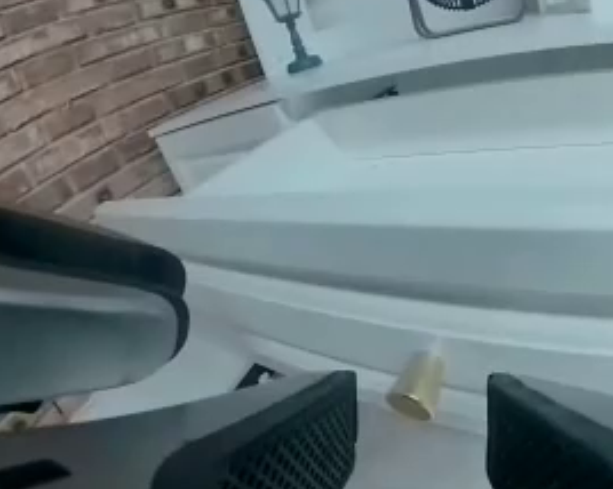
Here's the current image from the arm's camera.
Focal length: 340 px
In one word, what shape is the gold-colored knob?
Cylindrical
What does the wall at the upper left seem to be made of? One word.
Brick
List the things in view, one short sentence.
There's a brick wall, white furniture with an open drawer and a gold knob, a small lamp-like ornament, part of a framed item, and dark gripper fingers.
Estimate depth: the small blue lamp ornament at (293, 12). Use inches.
23.7 inches
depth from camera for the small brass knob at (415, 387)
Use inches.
5.1 inches
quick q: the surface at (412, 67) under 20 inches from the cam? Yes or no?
yes
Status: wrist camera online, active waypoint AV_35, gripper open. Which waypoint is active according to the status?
The active waypoint is AV_35.
